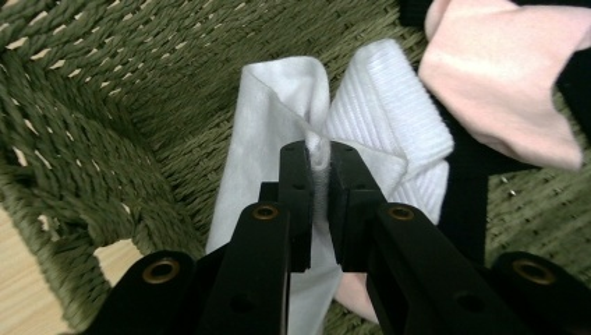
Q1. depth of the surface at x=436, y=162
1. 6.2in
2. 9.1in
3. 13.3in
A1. 1

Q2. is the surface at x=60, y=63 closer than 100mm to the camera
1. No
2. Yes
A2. 1

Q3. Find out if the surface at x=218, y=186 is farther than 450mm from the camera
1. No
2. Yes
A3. 1

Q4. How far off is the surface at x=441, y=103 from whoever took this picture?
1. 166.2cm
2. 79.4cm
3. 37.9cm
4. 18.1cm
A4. 4

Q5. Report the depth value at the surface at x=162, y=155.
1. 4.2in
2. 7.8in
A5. 2

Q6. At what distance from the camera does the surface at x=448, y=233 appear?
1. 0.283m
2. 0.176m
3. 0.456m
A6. 2

